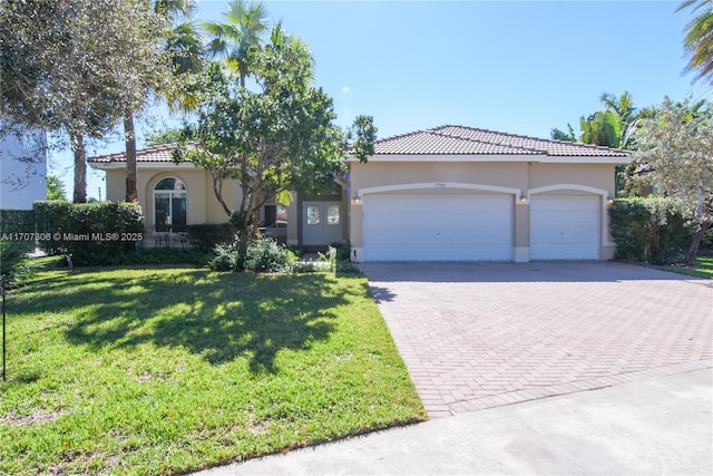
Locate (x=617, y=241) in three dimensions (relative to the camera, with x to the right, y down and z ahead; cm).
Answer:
(1033, 13, 1555)

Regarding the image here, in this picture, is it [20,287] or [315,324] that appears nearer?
[315,324]

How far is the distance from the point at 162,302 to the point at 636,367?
7976mm

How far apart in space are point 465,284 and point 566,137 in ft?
72.0

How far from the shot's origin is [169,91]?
9188mm

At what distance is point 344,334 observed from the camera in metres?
5.95

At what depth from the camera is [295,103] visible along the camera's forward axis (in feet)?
33.5

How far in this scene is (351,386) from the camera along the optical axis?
430 centimetres

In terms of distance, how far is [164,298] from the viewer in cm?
824

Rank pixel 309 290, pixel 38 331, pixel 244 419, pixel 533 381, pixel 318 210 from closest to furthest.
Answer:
pixel 244 419 → pixel 533 381 → pixel 38 331 → pixel 309 290 → pixel 318 210

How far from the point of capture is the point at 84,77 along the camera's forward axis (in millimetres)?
6473

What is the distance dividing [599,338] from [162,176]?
16.8m

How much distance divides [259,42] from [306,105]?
640 cm

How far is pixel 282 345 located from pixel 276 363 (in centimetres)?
65

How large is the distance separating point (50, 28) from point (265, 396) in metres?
6.18

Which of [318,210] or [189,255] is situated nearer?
[189,255]

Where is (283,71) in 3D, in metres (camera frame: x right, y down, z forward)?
(-2.05, -4.66, 11.05)

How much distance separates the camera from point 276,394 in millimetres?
4051

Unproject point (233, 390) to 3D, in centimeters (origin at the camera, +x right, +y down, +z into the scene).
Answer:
(-128, 158, 408)

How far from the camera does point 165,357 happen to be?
4.98 meters

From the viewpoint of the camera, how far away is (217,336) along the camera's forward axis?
5816 mm

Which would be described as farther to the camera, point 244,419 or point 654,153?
point 654,153

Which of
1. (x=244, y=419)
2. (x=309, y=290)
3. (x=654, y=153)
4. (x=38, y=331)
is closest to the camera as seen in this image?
(x=244, y=419)
